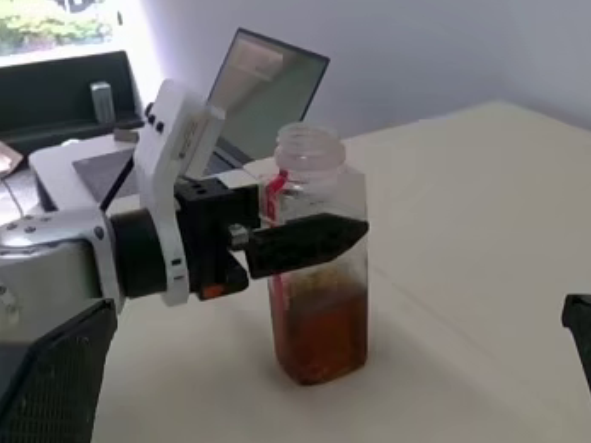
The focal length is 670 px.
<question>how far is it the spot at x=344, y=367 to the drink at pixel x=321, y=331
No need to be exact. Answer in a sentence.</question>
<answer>The direct distance between the spot at x=344, y=367 and the drink at pixel x=321, y=331 works out to 3 centimetres.</answer>
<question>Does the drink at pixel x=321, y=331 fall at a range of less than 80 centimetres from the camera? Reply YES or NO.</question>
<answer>YES</answer>
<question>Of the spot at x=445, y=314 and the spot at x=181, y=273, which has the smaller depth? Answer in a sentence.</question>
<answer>In the depth comparison of the spot at x=445, y=314 and the spot at x=181, y=273, the closer one is the spot at x=181, y=273.</answer>
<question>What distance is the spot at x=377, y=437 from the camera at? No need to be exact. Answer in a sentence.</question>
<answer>From where the picture was taken, the spot at x=377, y=437 is about 37 centimetres away.</answer>
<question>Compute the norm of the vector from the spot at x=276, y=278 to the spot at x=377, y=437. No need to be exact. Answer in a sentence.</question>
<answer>The spot at x=377, y=437 lies at a distance from the spot at x=276, y=278 of about 11 centimetres.</answer>
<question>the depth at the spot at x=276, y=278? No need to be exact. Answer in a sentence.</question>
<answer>Seen from the camera, the spot at x=276, y=278 lies at a depth of 38 centimetres.</answer>
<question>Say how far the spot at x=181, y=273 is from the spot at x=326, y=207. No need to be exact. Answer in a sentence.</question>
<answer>The estimated distance from the spot at x=326, y=207 to the spot at x=181, y=273 is 9 centimetres.</answer>
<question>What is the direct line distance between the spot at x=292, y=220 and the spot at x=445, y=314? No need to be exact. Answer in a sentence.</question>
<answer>The distance separating the spot at x=292, y=220 and the spot at x=445, y=314 is roughly 16 centimetres.</answer>
